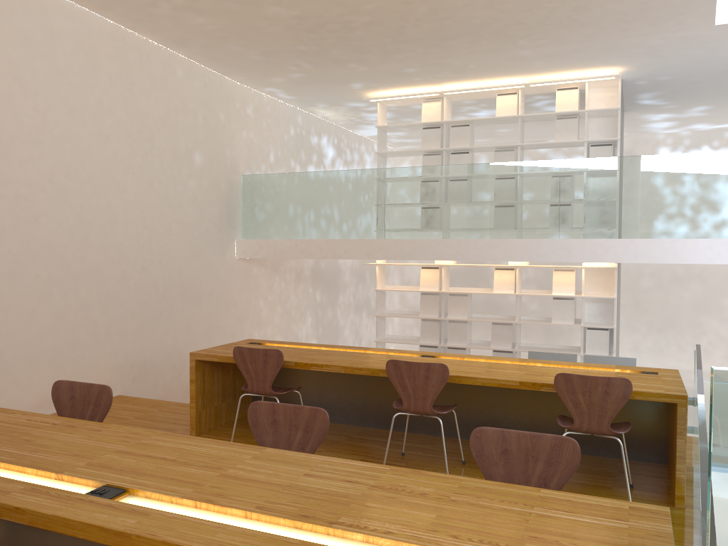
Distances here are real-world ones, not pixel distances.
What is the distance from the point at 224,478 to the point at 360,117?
7.90 metres

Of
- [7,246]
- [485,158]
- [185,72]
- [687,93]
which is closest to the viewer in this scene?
[7,246]

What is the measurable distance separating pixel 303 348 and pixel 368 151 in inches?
274

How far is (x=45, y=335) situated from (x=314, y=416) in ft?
11.2

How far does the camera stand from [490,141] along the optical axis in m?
11.3

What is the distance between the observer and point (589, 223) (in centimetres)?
600

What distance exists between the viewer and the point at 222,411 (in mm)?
4816

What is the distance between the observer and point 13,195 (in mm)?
4771

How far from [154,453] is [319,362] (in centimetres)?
192

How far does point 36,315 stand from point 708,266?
32.0 feet

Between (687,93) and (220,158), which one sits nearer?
(220,158)

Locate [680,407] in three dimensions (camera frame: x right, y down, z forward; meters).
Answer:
(1.65, 0.70, 3.28)

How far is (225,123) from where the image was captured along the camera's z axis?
7.20 meters

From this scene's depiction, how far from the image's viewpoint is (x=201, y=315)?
6.88 m

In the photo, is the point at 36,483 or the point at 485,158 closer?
the point at 36,483

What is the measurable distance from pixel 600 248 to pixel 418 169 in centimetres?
200

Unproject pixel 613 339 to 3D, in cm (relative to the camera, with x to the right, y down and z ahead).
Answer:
(287, 76, 725)

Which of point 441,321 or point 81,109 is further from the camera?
point 441,321

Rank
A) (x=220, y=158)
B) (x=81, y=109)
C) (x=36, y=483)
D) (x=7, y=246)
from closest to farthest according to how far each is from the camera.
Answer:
(x=36, y=483), (x=7, y=246), (x=81, y=109), (x=220, y=158)

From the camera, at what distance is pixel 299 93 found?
7912mm

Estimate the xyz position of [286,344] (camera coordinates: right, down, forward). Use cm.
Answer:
(-60, 56, 492)

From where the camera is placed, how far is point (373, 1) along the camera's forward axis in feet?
17.2

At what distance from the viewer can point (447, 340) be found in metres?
7.77
